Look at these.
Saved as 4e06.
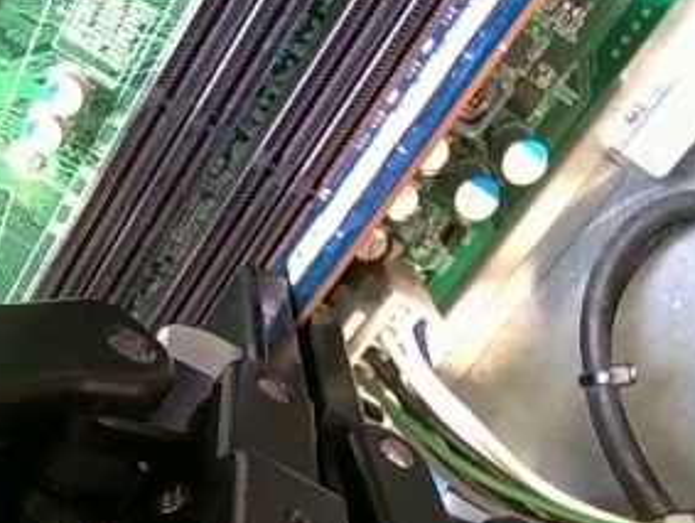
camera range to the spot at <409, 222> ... 173 mm
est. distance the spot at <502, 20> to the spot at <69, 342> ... 84 mm
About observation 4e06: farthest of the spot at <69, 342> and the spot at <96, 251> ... the spot at <96, 251>
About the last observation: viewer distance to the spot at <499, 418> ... 210 mm
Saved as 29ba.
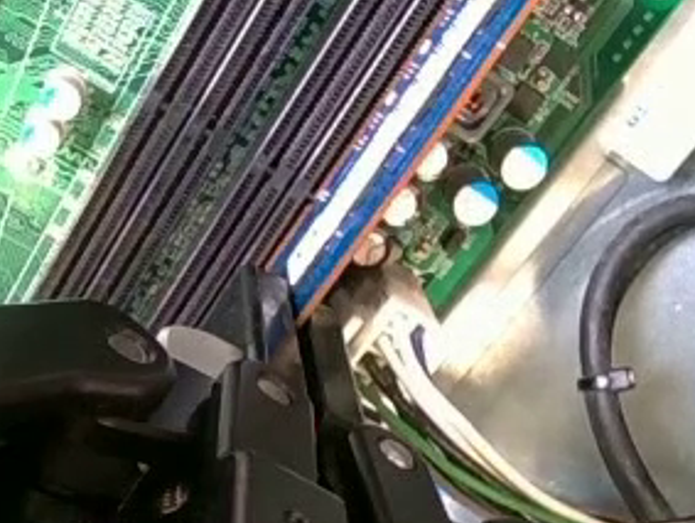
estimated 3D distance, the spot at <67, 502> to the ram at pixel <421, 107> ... 76 mm
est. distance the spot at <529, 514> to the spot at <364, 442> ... 37 mm
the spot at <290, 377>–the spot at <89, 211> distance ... 59 mm
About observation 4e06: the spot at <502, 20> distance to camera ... 152 mm
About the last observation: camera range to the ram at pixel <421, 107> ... 145 mm
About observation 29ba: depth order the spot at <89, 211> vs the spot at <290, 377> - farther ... the spot at <89, 211>
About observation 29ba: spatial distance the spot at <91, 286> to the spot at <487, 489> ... 77 mm
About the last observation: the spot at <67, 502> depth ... 102 mm
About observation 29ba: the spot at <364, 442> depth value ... 124 mm
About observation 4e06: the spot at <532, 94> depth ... 172 mm
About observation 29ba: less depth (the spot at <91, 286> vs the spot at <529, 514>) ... the spot at <529, 514>
